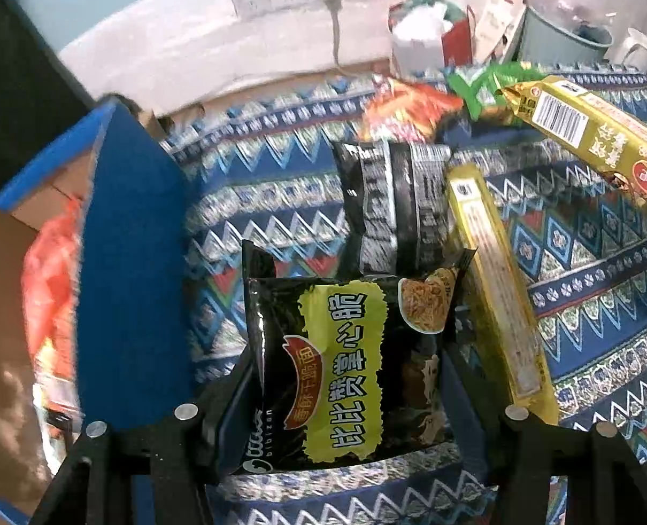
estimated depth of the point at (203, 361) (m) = 0.22
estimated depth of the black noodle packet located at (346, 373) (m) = 0.10
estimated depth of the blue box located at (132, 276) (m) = 0.18
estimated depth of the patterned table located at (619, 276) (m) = 0.20
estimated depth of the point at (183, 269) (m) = 0.25
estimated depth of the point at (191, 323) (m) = 0.23
